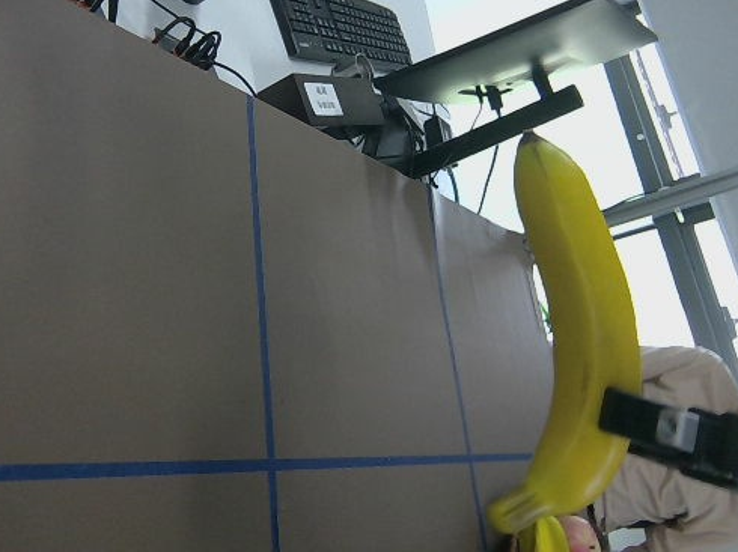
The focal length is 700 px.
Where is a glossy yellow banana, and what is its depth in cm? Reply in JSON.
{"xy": [576, 461], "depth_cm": 36.4}
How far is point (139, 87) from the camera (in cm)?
66.8
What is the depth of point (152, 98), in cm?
67.8
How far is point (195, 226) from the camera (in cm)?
66.6
